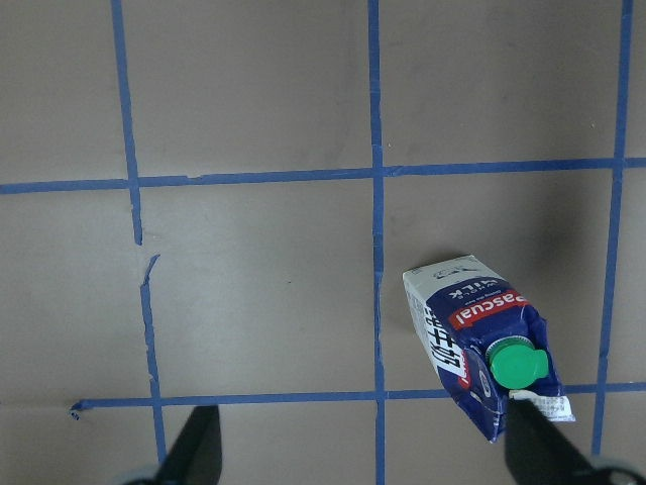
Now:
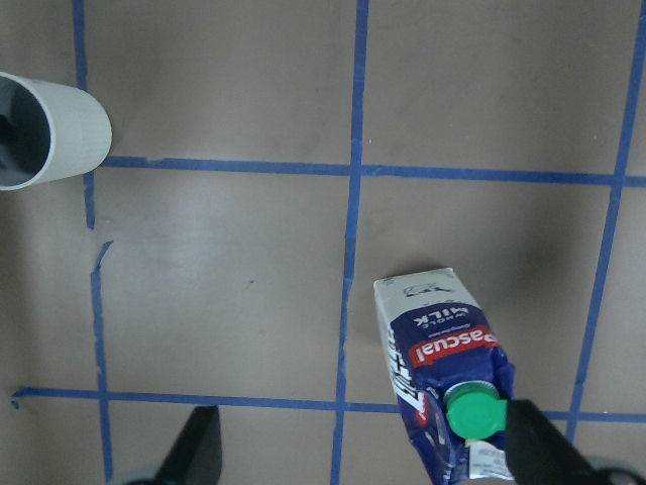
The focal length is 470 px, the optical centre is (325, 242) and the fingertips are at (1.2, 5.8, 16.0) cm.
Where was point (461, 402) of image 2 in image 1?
[502, 355]
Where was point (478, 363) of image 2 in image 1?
[514, 320]
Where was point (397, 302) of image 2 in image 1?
[429, 284]
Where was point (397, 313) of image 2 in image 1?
[431, 292]
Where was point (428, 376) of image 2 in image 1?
[470, 335]
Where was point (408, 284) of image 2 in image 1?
[436, 270]
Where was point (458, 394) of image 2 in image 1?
[499, 348]
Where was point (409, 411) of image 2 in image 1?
[452, 378]
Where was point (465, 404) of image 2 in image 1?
[506, 357]
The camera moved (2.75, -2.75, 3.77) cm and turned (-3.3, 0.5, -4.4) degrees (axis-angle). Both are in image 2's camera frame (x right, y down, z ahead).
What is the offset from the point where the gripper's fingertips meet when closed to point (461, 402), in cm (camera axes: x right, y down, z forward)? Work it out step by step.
Match in image 1: (502, 355)
Lens distortion: small
Without the rotation = (502, 355) rotated by (3.3, -0.5, 4.4) degrees = (487, 339)
Shift in y = 339 - 402 = -63 px
Pixels from centre = 339 - 242 = 97 px
Depth = (focal length × move down - pixels from centre × move ahead) / shift = (470 × (-2.75) - 97 × 3.77) / (-63) = (-1292.5 - 365.69) / (-63) = -1658.19 / (-63) = 26.3 cm
Right of the camera = (x - centre x) × depth / focal length = (461 - 325) × 26.3 / 470 = 7.6 cm
Down from the camera = (y - centre y) × depth / focal length = (402 - 242) × 26.3 / 470 = 9.0 cm
From the fingertips = (right, down, depth) - fingertips = (7.6, 9.0, 26.3) - (1.2, 5.8, 16.0) = (6.4, 3.2, 10.3) cm
Would closing now pinch that exact spot? no
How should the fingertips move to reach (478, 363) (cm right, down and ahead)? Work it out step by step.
Match in image 1: (514, 320)
Lens distortion: small
Without the rotation = (514, 320) rotated by (3.3, -0.5, 4.4) degrees = (502, 306)
Shift in y = 306 - 363 = -57 px
Pixels from centre = 306 - 242 = 64 px
Depth = (focal length × move down - pixels from centre × move ahead) / shift = (470 × (-2.75) - 64 × 3.77) / (-57) = (-1292.5 - 241.28) / (-57) = -1533.78 / (-57) = 26.9 cm
Right of the camera = (x - centre x) × depth / focal length = (478 - 325) × 26.9 / 470 = 8.8 cm
Down from the camera = (y - centre y) × depth / focal length = (363 - 242) × 26.9 / 470 = 6.9 cm
From the fingertips = (right, down, depth) - fingertips = (8.8, 6.9, 26.9) - (1.2, 5.8, 16.0) = (7.6, 1.1, 10.9) cm
Would closing now pinch that exact spot? no
